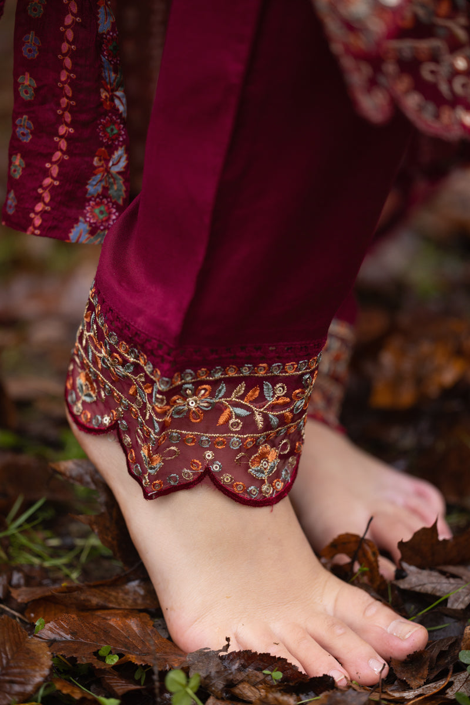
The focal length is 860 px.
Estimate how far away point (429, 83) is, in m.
0.380
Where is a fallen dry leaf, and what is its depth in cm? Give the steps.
Location: (113, 635)
Edge pixels: (42, 630), (184, 653)
Apparent span = √((184 − 42)² + (653 − 630)²) = 144 px
Actual span ≈ 7.5 cm
Distance from the camera = focal length × actual span ÷ apparent span = 860 × 7.5 ÷ 144 = 44.8 cm
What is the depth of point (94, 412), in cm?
51.1
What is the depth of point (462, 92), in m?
0.388
